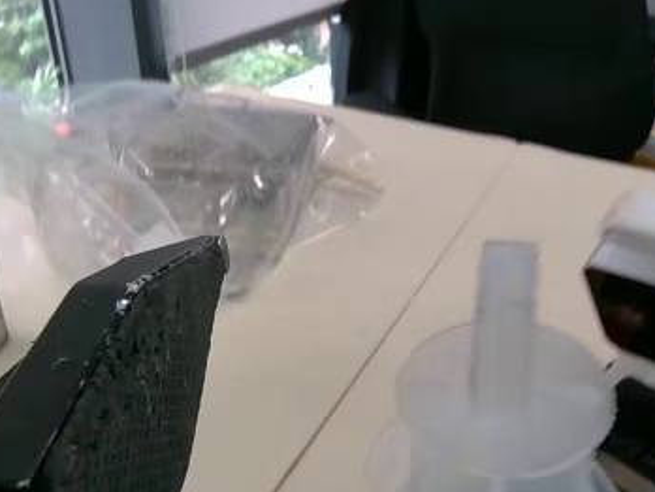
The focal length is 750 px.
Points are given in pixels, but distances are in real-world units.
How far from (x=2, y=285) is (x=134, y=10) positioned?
456mm

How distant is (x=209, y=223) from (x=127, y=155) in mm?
70

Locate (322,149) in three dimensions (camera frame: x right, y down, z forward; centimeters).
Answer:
(-0.3, -7.4, 57.5)

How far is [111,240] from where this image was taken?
1.471 feet

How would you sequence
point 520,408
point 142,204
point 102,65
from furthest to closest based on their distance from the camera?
point 102,65, point 142,204, point 520,408

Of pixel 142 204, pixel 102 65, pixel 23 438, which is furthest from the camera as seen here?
pixel 102 65

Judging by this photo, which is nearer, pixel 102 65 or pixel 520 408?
pixel 520 408

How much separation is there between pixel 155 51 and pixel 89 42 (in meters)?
0.076

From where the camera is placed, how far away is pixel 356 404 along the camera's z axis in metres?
0.423

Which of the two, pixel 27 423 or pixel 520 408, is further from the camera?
pixel 520 408

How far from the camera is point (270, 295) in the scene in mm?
496

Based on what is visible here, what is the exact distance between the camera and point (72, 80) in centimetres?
90.9

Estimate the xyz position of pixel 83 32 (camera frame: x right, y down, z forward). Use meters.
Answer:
(-0.284, -0.251, 0.894)

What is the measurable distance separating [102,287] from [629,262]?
0.471 ft

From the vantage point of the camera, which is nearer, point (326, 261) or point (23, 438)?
point (23, 438)

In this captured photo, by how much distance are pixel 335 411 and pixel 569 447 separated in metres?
0.272

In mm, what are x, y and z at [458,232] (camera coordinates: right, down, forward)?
(103, -10, 578)

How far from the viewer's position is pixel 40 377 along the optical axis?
0.223 feet

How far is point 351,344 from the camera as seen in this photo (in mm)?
464

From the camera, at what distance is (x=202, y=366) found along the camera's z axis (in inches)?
3.84

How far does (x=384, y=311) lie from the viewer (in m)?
0.492

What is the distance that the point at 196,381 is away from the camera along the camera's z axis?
0.310 ft
